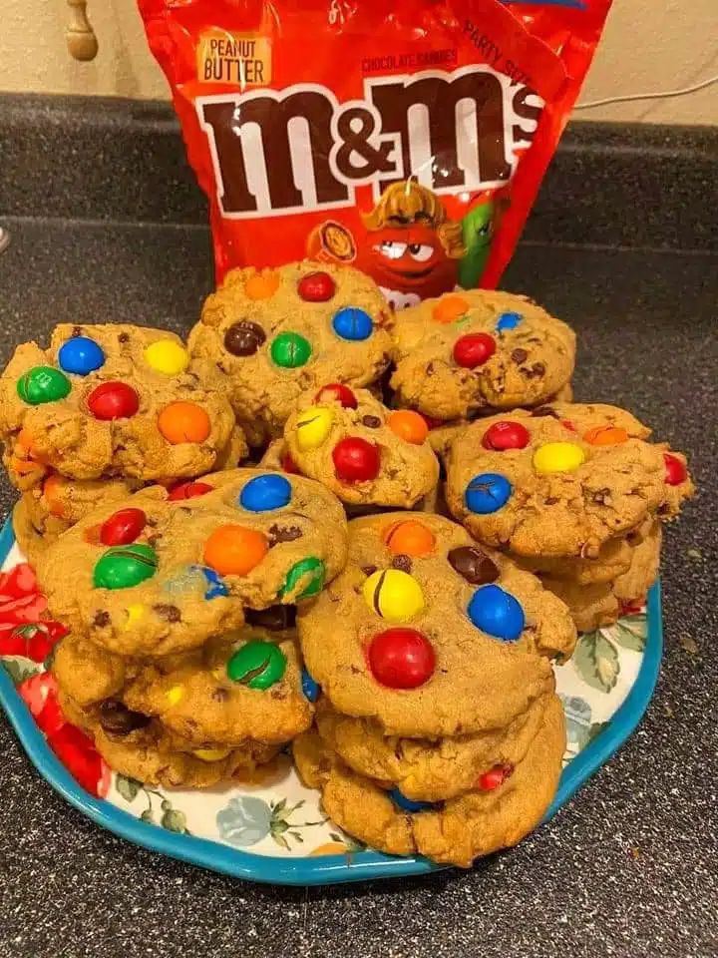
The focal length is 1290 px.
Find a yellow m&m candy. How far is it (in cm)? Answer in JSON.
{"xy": [393, 595], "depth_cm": 32.1}
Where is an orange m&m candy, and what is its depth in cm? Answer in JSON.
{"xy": [234, 550], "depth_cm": 31.2}
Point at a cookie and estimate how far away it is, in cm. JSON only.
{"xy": [192, 559], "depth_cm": 31.5}
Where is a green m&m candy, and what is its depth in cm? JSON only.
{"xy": [125, 567], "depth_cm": 31.2}
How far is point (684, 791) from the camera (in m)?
0.374
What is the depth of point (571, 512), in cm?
34.2
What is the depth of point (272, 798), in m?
0.344
